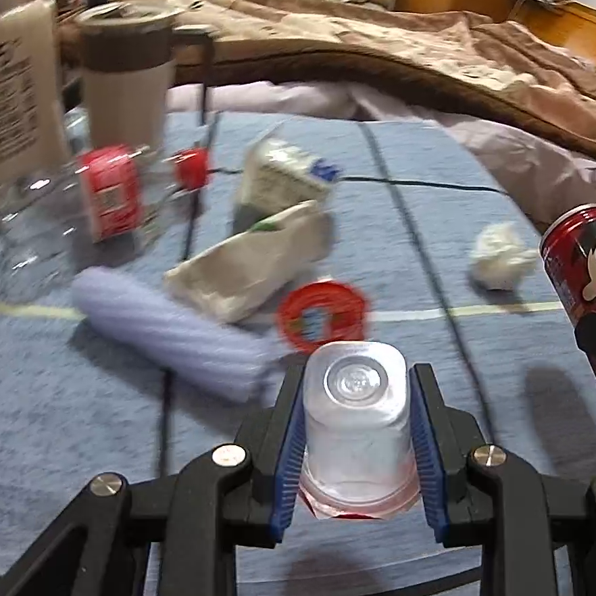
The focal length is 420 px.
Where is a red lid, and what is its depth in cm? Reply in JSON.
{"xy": [323, 315], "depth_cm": 20.3}
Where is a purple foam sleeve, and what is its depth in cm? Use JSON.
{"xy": [167, 335], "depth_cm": 17.1}
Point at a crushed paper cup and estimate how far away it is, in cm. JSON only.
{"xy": [255, 264], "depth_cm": 20.6}
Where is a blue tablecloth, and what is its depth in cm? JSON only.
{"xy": [26, 413], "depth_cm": 14.5}
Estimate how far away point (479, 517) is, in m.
0.065
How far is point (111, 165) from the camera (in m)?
0.215
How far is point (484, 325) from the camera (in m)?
0.253
